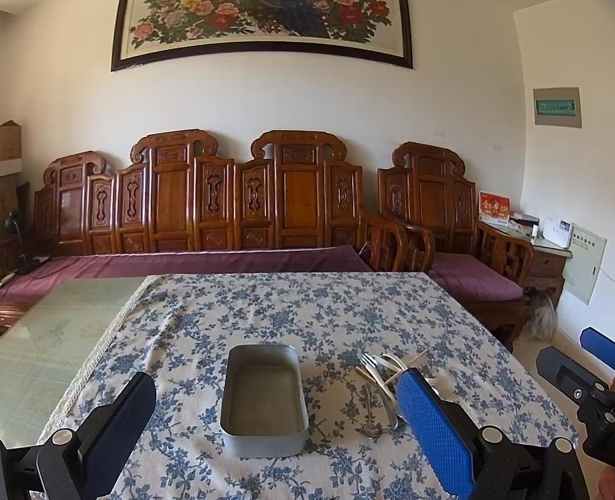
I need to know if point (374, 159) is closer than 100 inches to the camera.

Yep

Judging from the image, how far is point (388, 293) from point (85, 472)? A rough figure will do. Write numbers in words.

Thirty-five inches

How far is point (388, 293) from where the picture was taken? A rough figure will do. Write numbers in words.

Thirty-five inches

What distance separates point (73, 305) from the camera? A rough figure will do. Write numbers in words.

Twenty-seven inches

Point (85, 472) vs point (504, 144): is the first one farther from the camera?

Nope

